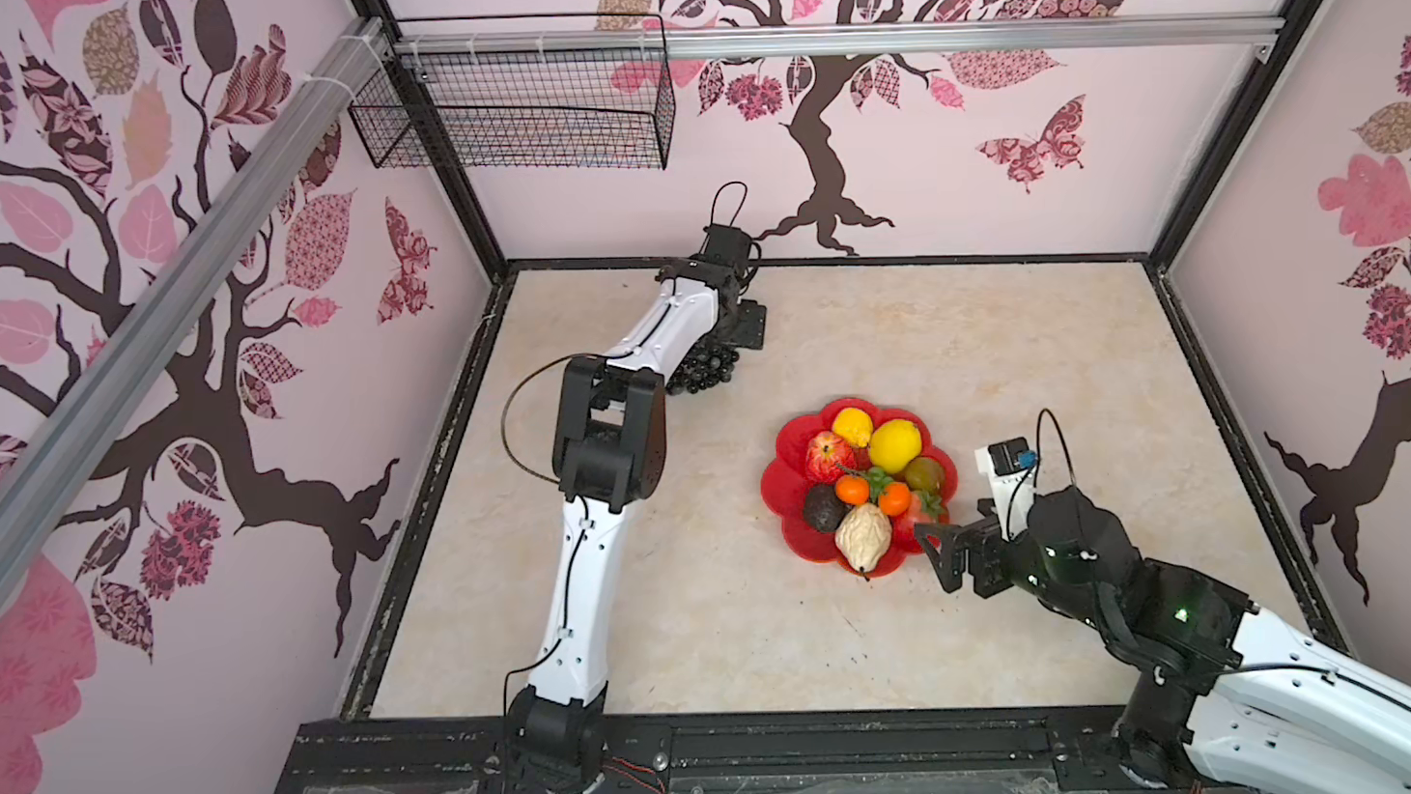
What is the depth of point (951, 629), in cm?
84.8
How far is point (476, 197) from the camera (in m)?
1.150
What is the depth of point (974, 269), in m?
1.233
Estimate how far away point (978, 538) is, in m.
0.663
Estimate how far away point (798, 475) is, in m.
0.947
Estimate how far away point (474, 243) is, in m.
1.190
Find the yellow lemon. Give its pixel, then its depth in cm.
(895, 444), 93.2 cm
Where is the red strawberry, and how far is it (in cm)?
(926, 507), 87.4 cm
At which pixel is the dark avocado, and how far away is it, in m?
(823, 505), 0.868 m
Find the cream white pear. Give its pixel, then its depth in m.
(863, 534), 0.849 m
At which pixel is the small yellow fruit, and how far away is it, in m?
(852, 422), 0.961 m
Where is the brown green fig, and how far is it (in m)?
(923, 473), 0.908 m
